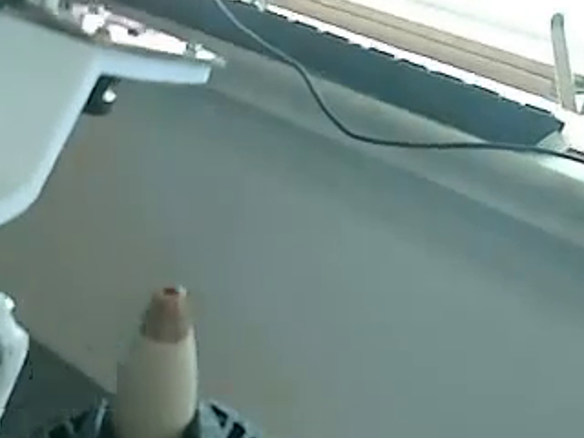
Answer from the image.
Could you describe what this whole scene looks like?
A beige, cone-tipped object with a reddish tip pokes up from the bottom, in front of a plain grey surface. A pale angular object fills the upper left, and a thin dark cable loops across a ledge near a bright area at the top.

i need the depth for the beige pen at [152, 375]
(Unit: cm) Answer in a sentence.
It's roughly 11.0 cm from the lens.

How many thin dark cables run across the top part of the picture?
There is one thin dark cable.

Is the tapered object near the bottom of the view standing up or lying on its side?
It looks upright, with its narrow tip pointing up.

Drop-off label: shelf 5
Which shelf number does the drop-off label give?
Shelf 5.

